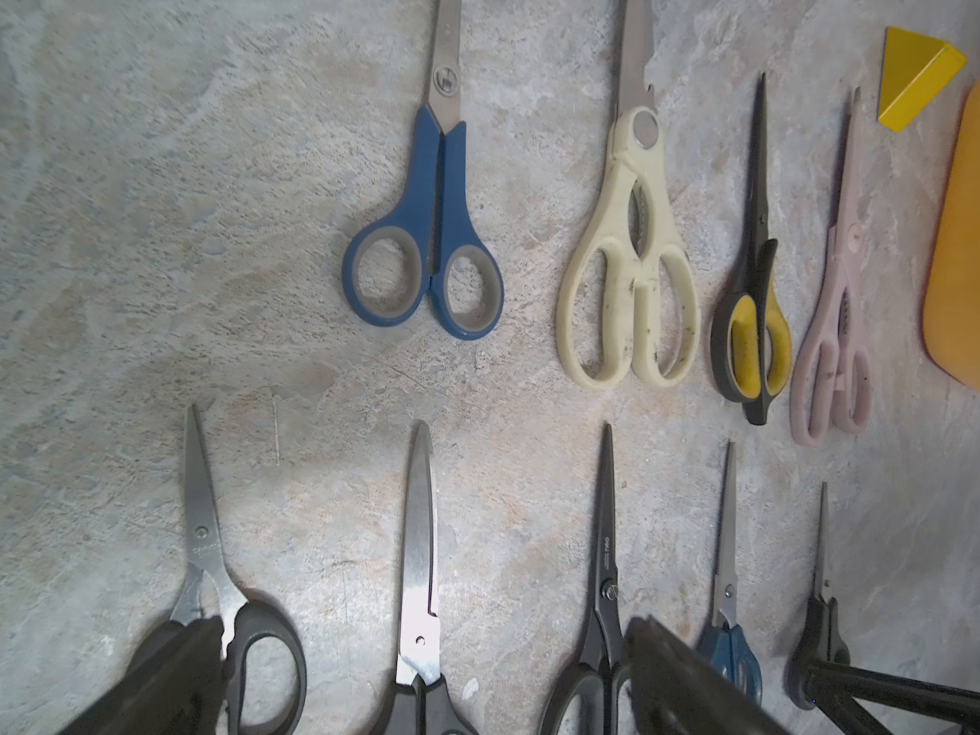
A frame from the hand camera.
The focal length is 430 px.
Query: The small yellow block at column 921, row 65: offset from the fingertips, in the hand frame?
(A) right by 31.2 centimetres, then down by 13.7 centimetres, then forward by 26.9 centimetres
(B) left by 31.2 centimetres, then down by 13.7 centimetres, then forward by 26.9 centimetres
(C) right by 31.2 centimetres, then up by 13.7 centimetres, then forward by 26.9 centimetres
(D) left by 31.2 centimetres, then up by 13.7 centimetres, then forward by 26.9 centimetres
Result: C
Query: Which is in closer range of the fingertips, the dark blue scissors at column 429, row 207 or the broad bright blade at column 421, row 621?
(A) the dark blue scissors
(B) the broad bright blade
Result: B
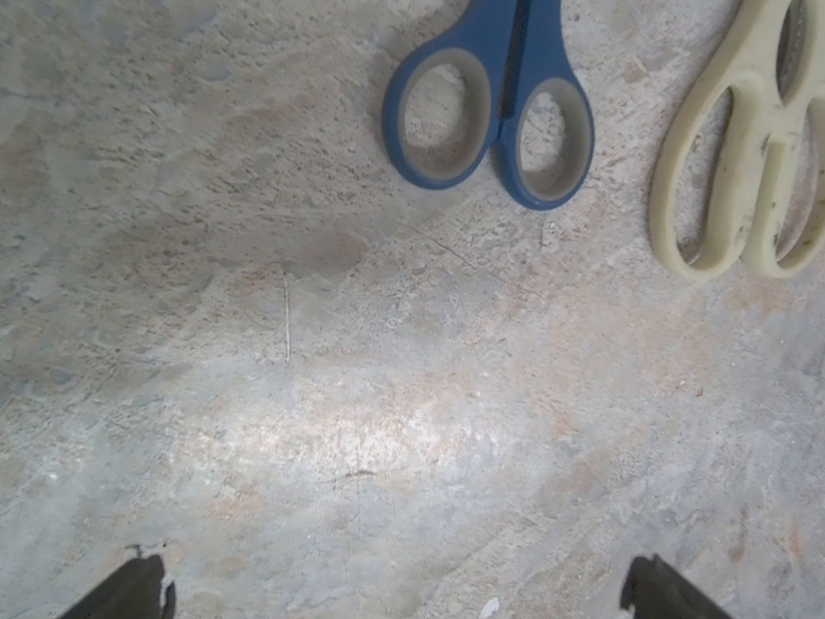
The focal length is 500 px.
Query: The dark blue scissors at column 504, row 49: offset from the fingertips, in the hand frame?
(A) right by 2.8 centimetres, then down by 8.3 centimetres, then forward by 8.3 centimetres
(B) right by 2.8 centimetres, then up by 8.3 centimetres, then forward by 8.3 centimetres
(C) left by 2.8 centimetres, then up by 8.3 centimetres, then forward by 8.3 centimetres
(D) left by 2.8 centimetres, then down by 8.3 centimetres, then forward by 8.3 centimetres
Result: B
